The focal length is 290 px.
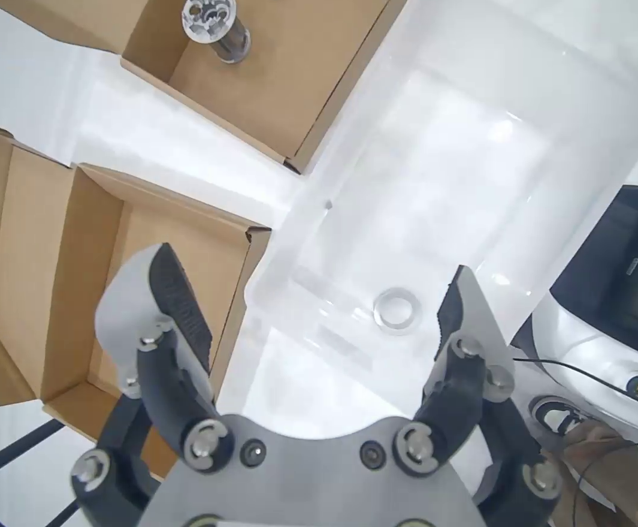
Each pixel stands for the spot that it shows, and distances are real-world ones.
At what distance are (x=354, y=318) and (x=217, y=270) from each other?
6.89 inches

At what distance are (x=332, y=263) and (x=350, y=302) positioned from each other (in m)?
0.049

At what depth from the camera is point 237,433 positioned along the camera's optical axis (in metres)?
0.063

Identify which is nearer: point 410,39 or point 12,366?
point 410,39

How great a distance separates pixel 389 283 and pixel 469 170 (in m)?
0.141

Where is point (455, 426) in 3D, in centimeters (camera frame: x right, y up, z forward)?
(3.2, -3.9, 7.0)

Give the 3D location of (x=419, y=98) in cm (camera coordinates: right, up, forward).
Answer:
(10.3, 16.9, 29.1)

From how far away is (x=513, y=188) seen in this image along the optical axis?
0.293 m

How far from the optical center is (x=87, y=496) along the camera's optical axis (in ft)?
0.194

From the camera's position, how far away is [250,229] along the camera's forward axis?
0.924ft

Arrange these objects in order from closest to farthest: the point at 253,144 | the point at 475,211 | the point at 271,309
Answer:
the point at 253,144, the point at 475,211, the point at 271,309

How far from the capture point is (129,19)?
25.1 cm

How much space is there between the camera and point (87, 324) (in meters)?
0.376

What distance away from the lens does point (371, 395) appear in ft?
1.147

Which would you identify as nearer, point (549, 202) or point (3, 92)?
point (549, 202)

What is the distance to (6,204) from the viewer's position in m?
0.339

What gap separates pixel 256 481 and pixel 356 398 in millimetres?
326

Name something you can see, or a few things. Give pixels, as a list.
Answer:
- ring (396, 309)
